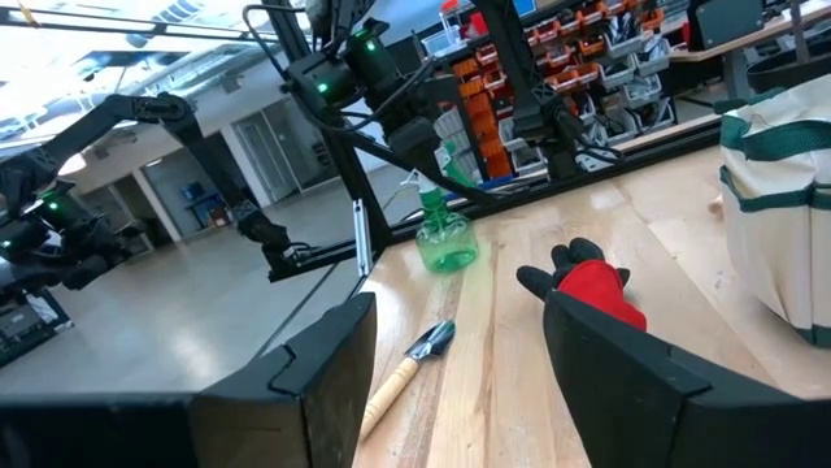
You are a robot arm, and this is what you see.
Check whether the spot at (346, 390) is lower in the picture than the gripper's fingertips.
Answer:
yes
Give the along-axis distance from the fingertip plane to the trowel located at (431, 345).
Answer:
27.6 cm
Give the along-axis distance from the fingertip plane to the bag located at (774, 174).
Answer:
15.5 cm
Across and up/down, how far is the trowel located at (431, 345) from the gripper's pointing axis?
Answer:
0.4 cm to the right; 20.7 cm down
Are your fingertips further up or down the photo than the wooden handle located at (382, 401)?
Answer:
up
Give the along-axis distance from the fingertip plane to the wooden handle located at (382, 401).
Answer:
20.8 cm
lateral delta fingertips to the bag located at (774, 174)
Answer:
20.6 cm to the right
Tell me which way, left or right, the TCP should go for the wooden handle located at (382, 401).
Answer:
left
